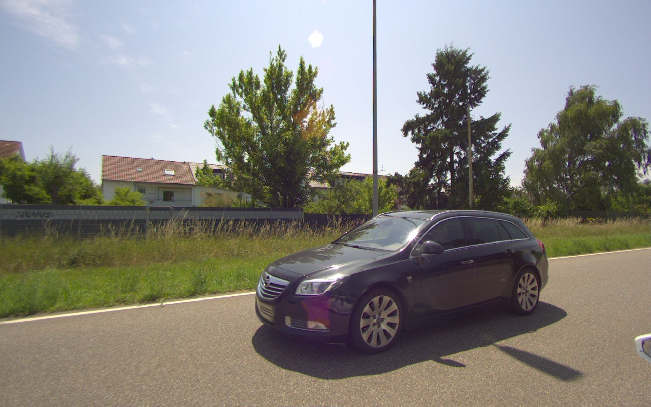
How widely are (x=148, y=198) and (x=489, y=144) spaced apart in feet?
130

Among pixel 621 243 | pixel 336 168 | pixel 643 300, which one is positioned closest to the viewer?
pixel 643 300

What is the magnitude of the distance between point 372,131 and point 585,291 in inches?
221

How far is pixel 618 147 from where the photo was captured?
2972cm

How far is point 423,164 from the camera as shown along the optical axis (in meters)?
32.4

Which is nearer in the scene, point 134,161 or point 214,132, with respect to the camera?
point 214,132

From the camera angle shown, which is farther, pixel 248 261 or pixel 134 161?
pixel 134 161

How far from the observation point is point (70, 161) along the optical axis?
17137 mm

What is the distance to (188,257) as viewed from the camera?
9485mm

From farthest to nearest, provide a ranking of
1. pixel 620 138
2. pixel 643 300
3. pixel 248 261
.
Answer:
pixel 620 138 > pixel 248 261 > pixel 643 300

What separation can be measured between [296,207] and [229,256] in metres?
10.3

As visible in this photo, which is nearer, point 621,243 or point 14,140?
point 621,243

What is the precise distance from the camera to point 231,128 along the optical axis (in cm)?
1790

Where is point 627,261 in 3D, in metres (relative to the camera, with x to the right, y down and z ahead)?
(8.81, 1.57, 9.81)

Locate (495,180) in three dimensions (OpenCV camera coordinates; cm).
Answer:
(1515, -221, 3009)

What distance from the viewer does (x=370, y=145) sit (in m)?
8.92

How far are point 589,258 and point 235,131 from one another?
16.4m

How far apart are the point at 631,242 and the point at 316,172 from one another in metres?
15.9

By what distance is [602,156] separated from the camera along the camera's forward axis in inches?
1253

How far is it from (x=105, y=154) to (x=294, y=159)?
37.7 metres

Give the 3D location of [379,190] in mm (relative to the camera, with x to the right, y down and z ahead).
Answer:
(5758, -1625, 37145)

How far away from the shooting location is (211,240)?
34.4 feet

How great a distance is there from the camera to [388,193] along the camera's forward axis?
36.8m
